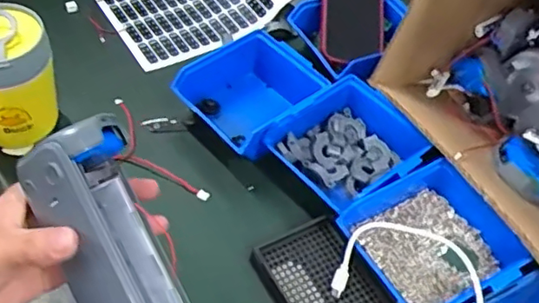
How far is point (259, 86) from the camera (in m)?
0.625
